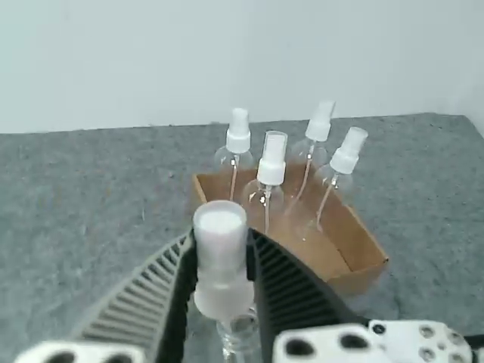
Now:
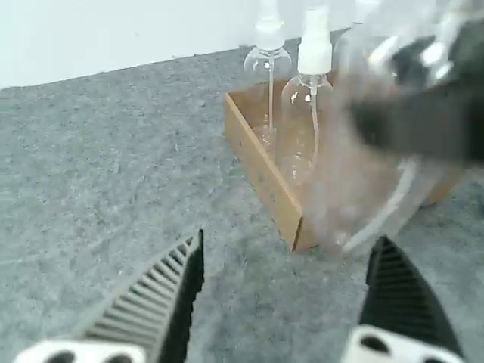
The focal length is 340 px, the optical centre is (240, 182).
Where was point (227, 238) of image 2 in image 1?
hidden
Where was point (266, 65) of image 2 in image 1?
[232, 162]
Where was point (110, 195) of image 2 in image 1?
[75, 257]
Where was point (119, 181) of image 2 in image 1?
[85, 244]
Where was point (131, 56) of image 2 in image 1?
[112, 119]
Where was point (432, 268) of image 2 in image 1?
hidden
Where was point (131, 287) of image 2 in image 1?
on the gripper
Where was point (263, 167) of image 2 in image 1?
hidden
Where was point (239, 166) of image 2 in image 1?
hidden
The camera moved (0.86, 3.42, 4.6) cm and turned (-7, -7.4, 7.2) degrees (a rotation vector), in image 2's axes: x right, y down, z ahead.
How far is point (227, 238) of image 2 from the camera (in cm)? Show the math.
Same point in image 1: hidden, so can't triangulate
Depth ≈ 27.0 cm
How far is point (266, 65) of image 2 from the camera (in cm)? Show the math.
Same point in image 1: (232, 162)
Lens distortion: small
Corrected for the turn = (232, 162) rotated by (7, 7.4, -7.2) degrees = (271, 118)
Parallax in y = 118 - 65 = 53 px
Pixels from centre = 118 - 182 = -64 px
Depth = (focal length × move down - pixels from centre × move ahead) / parallax = (340 × 3.42 - (-64) × 4.6) / 53 = (1162.8 - (-294.4)) / 53 = 1457.2 / 53 = 27.5 cm
